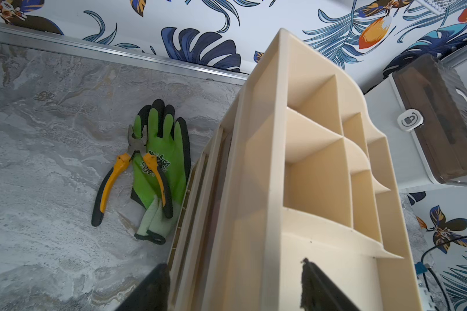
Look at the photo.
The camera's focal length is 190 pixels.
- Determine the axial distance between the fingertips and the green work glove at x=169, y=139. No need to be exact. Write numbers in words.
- eleven inches
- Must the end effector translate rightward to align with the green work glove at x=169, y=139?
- no
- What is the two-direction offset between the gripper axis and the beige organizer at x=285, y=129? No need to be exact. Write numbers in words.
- right one inch; up two inches
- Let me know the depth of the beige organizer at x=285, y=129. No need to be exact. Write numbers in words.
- four inches
